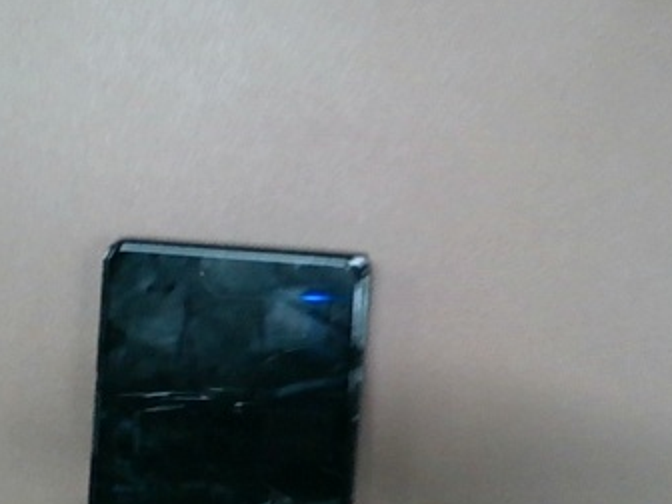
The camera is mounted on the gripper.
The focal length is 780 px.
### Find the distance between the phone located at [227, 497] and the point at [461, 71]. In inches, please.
Approximately 5.1 inches

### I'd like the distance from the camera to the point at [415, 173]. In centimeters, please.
Approximately 21.3 centimeters

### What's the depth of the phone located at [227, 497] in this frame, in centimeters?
Approximately 20.0 centimeters

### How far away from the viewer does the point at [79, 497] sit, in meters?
Approximately 0.211 meters

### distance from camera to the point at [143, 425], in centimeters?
Approximately 20.2 centimeters

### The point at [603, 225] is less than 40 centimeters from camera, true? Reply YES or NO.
YES

